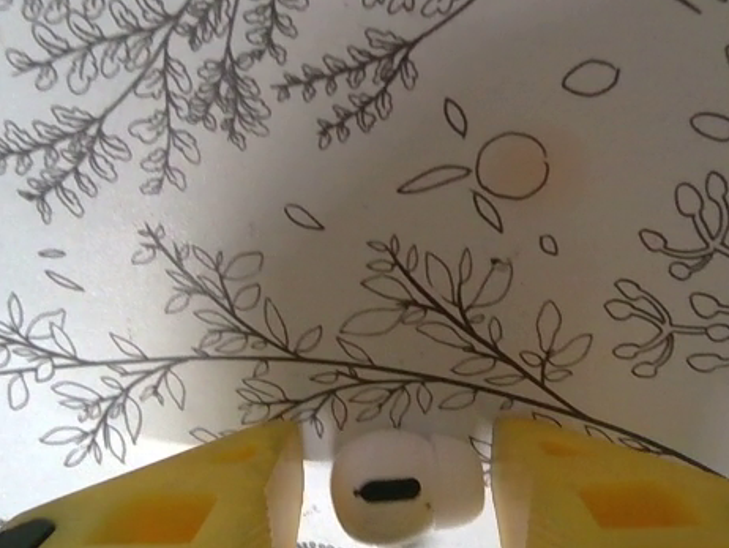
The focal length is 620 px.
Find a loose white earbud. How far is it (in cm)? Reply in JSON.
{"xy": [406, 482], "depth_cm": 8.6}
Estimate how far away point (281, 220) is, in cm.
8.2
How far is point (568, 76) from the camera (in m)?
0.072
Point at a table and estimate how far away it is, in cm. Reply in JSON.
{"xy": [512, 24], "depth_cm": 7.1}
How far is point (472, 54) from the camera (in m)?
0.072
